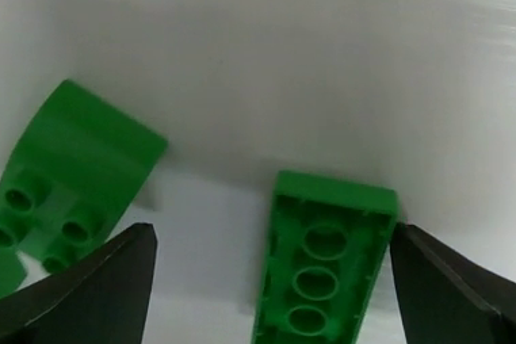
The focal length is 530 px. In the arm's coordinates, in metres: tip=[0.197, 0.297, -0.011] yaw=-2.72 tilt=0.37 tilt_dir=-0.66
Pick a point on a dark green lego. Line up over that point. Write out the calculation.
Dark green lego: pixel (331, 225)
Where the gripper would land: (272, 235)
Gap right in the picture ≈ 0.016 m
Gap up in the picture ≈ 0.011 m
Picture right, in the arm's axes = (cos(yaw), sin(yaw)) = (cos(-2.72), sin(-2.72)) = (-0.912, -0.409)
Picture up, in the arm's axes = (-sin(yaw), cos(yaw)) = (0.409, -0.912)
Move = gap right · picture right + gap up · picture up = 0.016 · (-0.912, -0.409) + 0.011 · (0.409, -0.912) = (-0.010, -0.017) m
Target = tip + move = (0.197, 0.297) + (-0.010, -0.017) = (0.187, 0.280) m
Distance to move = √((-0.010)² + (-0.017)²) = 0.01972 m
Lined up to begin with (within 0.02 m)? 0.01972 < 0.02, so yes
